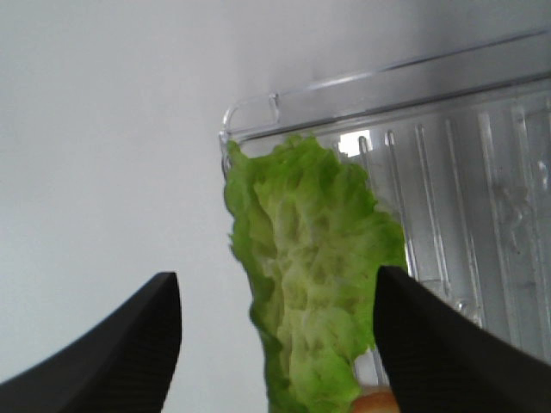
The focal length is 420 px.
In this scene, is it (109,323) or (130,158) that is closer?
(109,323)

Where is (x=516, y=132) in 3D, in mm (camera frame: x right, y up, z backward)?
(87, 20, -154)

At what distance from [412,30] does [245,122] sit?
0.075m

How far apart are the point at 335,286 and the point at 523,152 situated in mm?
85

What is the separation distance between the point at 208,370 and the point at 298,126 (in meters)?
0.130

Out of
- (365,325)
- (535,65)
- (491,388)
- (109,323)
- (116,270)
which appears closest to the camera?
(491,388)

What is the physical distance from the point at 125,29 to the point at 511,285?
19.3 centimetres

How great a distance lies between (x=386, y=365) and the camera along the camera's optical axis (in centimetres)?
11.1

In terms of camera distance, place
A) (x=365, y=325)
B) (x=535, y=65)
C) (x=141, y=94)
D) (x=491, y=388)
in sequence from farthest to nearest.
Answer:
(x=141, y=94), (x=365, y=325), (x=535, y=65), (x=491, y=388)

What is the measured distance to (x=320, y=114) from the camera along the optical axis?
0.174 metres

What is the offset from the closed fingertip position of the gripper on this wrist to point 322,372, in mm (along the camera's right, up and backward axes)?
(19, -39, -42)

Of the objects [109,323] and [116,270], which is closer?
[109,323]

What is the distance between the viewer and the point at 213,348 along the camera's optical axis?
210mm

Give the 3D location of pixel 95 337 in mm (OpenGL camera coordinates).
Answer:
(-35, -29, -83)

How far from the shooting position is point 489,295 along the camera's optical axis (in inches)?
6.60

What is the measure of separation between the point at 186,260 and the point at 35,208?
8.9cm

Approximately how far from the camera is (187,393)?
220 millimetres

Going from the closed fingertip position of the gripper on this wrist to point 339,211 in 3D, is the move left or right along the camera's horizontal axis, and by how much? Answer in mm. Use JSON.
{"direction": "right", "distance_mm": 26}

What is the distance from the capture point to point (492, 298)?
0.550 feet

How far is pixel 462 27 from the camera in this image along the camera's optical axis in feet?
0.504

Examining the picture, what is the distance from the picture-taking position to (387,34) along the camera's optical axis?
0.529 feet

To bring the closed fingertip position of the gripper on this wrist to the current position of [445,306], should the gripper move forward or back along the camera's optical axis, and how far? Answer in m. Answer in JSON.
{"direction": "back", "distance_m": 0.025}

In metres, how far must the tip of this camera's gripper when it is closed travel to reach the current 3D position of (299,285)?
0.039

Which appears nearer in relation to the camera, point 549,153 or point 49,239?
point 549,153

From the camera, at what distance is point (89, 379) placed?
0.227 ft

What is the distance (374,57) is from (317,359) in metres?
0.117

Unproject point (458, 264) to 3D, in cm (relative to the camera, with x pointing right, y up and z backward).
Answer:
(7.3, -3.0, -16.9)
